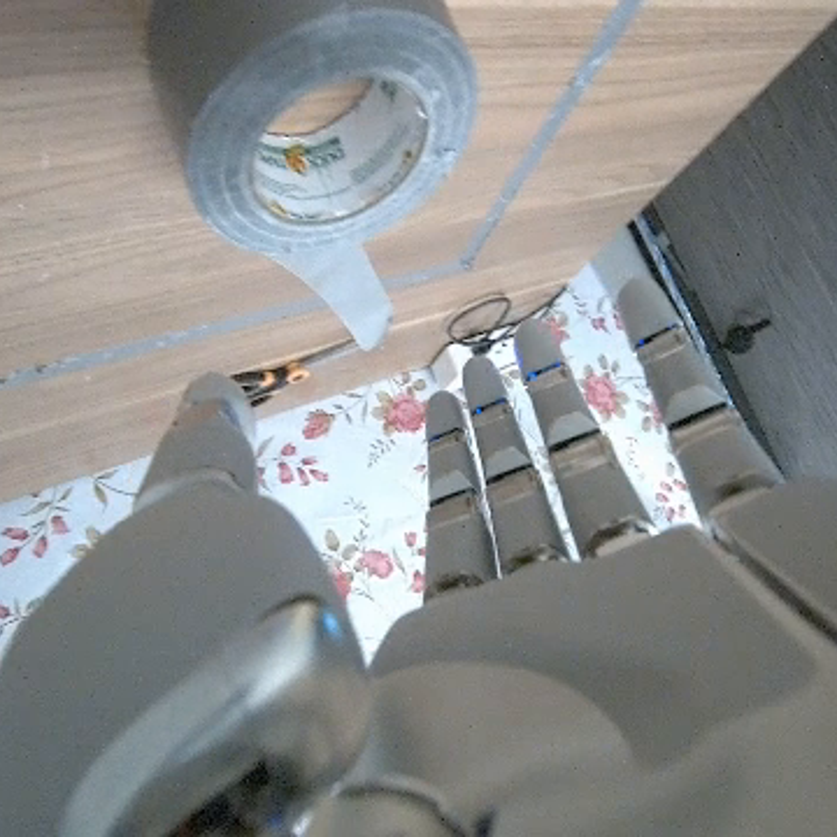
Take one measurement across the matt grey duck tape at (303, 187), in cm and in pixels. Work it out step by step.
Physical span ~ 12.3 cm
Edges: (184, 174), (447, 174)
Span in pixels = 447 - 184 = 263 px
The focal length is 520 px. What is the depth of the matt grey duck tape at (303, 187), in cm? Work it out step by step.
Distance = focal length * physical span / span in pixels = 520 * 12.3 / 263 = 24.3 cm
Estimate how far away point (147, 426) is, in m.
0.542
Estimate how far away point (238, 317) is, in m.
0.416
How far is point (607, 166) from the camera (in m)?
0.438
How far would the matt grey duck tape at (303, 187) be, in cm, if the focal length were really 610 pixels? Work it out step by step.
Distance = focal length * physical span / span in pixels = 610 * 12.3 / 263 = 28.5 cm
